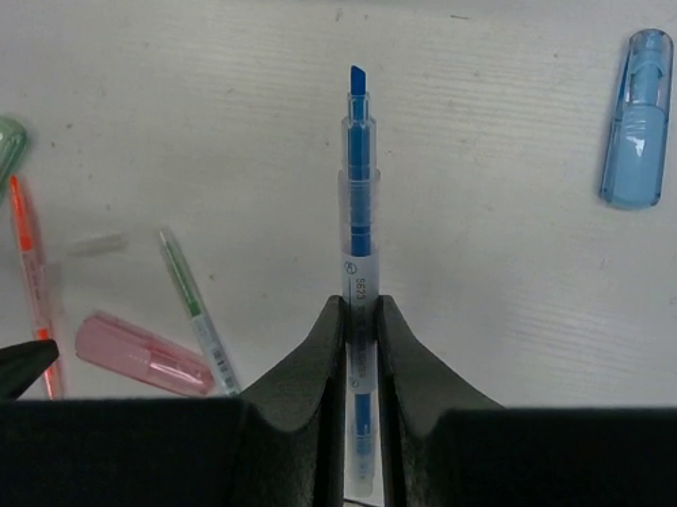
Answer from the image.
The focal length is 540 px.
Query: Can you tell how much farther the camera is from the stubby translucent blue marker located at (639, 137) than from the thin blue pen located at (355, 171)? Use a full sentence.
Result: Taking the thin blue pen located at (355, 171) as the reference, the stubby translucent blue marker located at (639, 137) is farther away by 12.5 cm.
Query: Can you tell how much farther the camera is from the spot at (120, 7) than from the spot at (174, 419)? Use a full sentence.
Result: Taking the spot at (174, 419) as the reference, the spot at (120, 7) is farther away by 26.6 cm.
Query: Can you tell how much farther the camera is from the spot at (250, 367) than from the spot at (363, 339)? Use a full sentence.
Result: Taking the spot at (363, 339) as the reference, the spot at (250, 367) is farther away by 17.4 cm.
Query: Can you tell how much farther the camera is from the spot at (16, 269) than from the spot at (485, 33)? Use a full sentence.
Result: Taking the spot at (485, 33) as the reference, the spot at (16, 269) is farther away by 7.4 cm.
Query: Less than 10 cm between the lens and the spot at (481, 155)?
Result: Nope.
